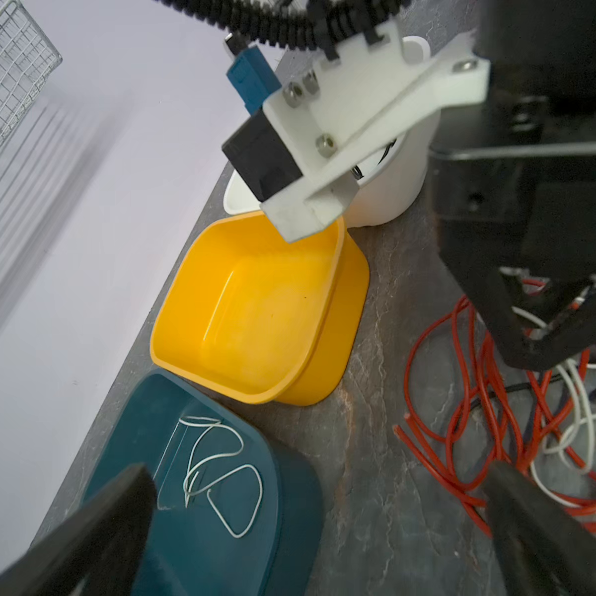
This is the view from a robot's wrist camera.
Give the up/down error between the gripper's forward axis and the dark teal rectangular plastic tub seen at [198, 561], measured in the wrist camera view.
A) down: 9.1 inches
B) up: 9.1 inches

A

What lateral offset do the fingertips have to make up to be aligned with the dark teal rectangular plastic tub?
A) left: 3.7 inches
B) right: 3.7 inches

A

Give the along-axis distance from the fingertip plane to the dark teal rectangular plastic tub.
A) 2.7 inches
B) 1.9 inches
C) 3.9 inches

C

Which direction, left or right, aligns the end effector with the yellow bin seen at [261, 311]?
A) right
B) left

B

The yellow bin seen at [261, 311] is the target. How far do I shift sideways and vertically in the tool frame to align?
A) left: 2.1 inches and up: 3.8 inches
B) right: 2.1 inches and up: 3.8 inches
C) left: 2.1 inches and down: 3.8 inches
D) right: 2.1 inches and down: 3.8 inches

C

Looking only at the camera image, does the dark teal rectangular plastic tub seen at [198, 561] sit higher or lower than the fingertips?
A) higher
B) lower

B

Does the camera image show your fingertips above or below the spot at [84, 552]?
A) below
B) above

B

